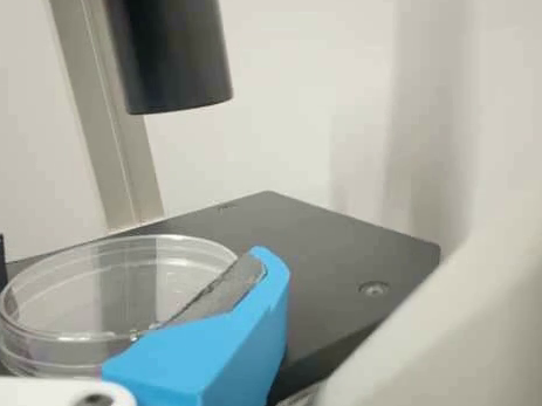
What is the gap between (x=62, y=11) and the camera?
29.3cm

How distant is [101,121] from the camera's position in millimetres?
318

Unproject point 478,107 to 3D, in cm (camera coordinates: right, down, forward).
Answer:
(15.5, -7.2, 38.4)

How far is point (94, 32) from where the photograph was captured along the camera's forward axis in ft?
0.99

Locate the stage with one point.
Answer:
(338,259)

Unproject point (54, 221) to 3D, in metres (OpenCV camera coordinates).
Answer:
(-0.348, 0.031, 0.832)

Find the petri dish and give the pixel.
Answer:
(97, 301)

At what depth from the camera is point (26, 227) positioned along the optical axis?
32.13 inches

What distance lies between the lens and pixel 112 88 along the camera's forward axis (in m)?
0.31

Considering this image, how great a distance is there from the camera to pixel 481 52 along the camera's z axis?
37.0 centimetres

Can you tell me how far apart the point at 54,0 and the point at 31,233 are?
0.61 m

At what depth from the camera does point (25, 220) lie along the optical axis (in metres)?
0.82

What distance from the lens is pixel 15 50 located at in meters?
0.74

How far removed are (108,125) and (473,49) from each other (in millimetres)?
262

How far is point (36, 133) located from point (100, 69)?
534 millimetres
